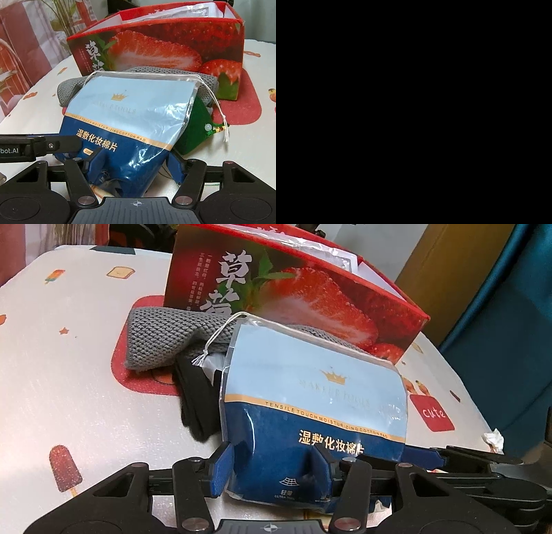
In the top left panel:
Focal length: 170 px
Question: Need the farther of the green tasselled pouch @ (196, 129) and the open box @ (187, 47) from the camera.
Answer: I'd go with the open box.

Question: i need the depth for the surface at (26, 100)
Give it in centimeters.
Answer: Estimated at 42.7 centimeters.

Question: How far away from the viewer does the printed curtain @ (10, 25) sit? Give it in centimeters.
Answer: Roughly 36.9 centimeters from the viewpoint.

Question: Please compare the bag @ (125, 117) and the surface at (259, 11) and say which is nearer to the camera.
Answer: The bag @ (125, 117) is closest.

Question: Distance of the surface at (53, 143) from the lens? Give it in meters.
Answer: I'd say 0.142 meters.

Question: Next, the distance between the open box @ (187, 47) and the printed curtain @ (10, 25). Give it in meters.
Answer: Approximately 0.556 meters.

